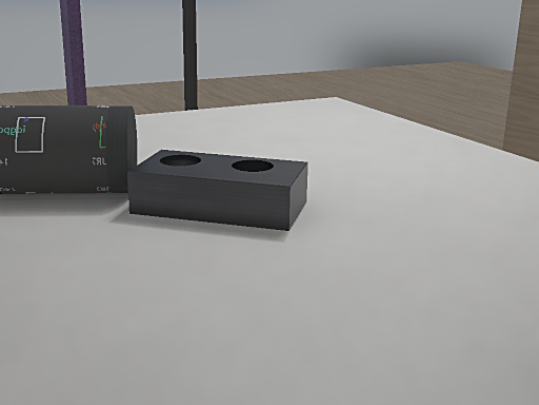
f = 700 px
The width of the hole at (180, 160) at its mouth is 3 cm.
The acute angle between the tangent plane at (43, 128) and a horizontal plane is 47°.
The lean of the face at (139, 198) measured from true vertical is 0°.
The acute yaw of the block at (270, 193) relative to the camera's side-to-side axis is 14°.
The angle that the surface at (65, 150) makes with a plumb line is 14°.
